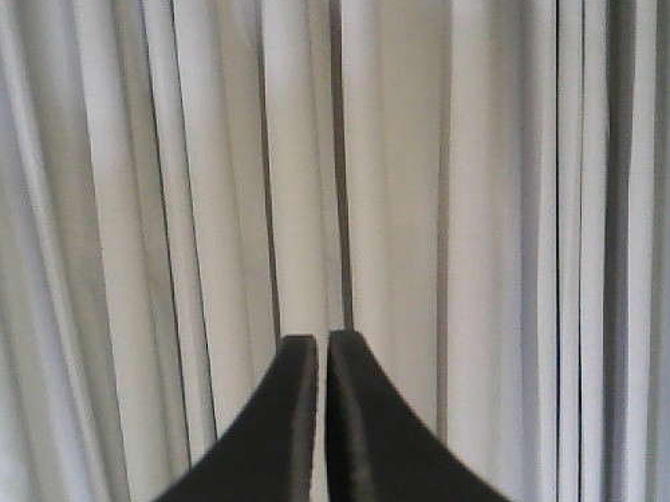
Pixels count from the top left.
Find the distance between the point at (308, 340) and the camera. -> 4.6 inches
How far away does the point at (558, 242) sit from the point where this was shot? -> 39.4 inches
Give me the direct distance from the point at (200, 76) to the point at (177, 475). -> 24.4 inches
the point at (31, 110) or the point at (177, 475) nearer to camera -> the point at (31, 110)
